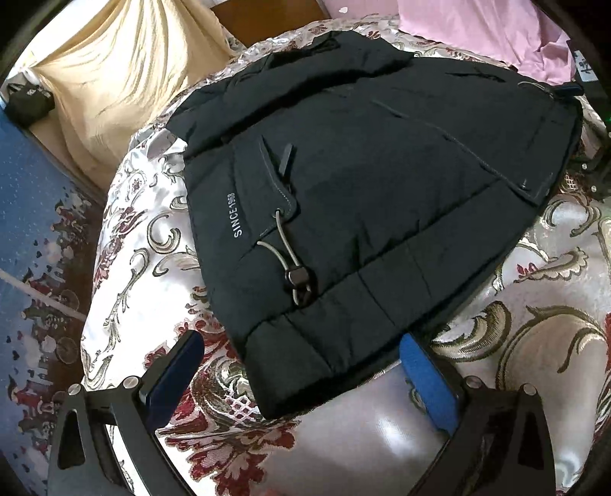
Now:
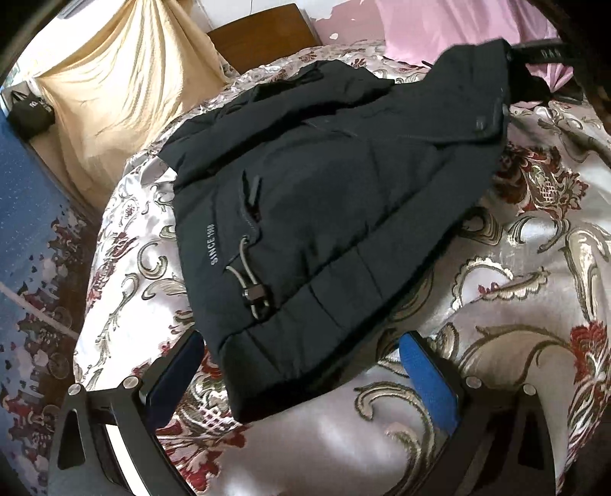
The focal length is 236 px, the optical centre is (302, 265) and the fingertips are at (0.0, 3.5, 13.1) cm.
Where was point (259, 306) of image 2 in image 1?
[301, 291]
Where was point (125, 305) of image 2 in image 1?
[135, 284]
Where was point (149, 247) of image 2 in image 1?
[159, 219]
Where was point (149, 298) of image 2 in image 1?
[161, 274]
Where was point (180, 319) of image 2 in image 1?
[198, 297]
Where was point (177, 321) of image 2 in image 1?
[195, 298]
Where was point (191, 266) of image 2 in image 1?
[207, 238]
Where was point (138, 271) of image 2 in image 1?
[148, 246]
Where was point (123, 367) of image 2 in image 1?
[136, 353]
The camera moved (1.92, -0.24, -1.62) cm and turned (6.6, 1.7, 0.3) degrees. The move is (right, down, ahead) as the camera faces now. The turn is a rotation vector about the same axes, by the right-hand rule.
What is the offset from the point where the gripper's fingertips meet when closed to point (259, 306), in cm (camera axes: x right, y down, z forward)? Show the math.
In image 1: (301, 291)
Lens distortion: small
Corrected for the turn = (301, 291) rotated by (-6.6, -1.7, -0.3) degrees = (294, 319)
Disparity in x = 294 - 259 = 35 px
Pixels from centre = 294 - 302 = -8 px
Depth = (focal length * move right - pixels from centre * move ahead) / disparity = (236 * 1.92 - (-8) * (-1.62)) / 35 = (453.12 - 12.96) / 35 = 440.16 / 35 = 12.6 cm
Right of the camera = (x - centre x) * depth / focal length = (259 - 302) * 12.6 / 236 = -2.3 cm
Down from the camera = (y - centre y) * depth / focal length = (306 - 265) * 12.6 / 236 = 2.2 cm
Offset = (right, down, depth) - fingertips = (-2.3, 2.2, 12.6) - (0.0, 3.5, 13.1) = (-2.3, -1.3, -0.5) cm
Between the fingers? maybe
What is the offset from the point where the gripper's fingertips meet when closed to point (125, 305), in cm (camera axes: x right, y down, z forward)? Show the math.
In image 1: (135, 284)
Lens distortion: too large to triangulate
Estimated depth ≈ 20.1 cm
Right of the camera ≈ -19.2 cm
Down from the camera ≈ 4.4 cm
Offset = (right, down, depth) - fingertips = (-19.2, 4.4, 20.1) - (0.0, 3.5, 13.1) = (-19.2, 0.9, 7.0) cm
Between the fingers? no
